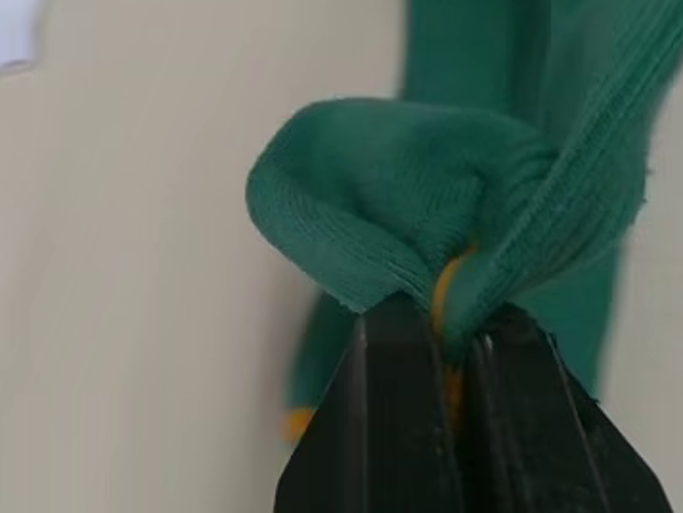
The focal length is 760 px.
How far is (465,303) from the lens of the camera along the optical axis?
8.5 cm

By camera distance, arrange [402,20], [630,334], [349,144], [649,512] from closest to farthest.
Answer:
1. [649,512]
2. [349,144]
3. [630,334]
4. [402,20]

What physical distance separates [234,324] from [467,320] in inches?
5.76

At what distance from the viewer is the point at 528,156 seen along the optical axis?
9.3 cm

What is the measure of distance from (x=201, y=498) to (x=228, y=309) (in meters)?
0.053

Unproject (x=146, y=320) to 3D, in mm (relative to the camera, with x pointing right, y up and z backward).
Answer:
(-58, -19, -229)

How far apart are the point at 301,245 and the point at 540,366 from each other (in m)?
0.051

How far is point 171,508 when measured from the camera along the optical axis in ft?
0.669

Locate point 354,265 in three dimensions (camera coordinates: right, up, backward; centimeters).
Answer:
(0.2, -0.1, -10.2)

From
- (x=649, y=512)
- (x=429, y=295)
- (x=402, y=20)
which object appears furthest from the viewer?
(x=402, y=20)

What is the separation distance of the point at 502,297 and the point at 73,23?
0.253 metres

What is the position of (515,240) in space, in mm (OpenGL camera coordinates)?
(20, 2, -86)

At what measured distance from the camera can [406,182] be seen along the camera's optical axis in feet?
0.332

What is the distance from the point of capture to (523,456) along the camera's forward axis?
0.064 m

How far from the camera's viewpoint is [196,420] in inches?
8.36

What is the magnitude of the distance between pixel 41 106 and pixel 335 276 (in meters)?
0.204

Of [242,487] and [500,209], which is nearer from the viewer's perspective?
[500,209]

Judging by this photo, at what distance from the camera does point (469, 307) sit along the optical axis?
3.30 inches

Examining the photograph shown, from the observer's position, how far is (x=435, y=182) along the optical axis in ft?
0.324

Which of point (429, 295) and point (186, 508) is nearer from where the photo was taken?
point (429, 295)

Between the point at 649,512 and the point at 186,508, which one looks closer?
the point at 649,512

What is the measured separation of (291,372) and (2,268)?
10.5 centimetres

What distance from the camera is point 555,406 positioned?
69 millimetres
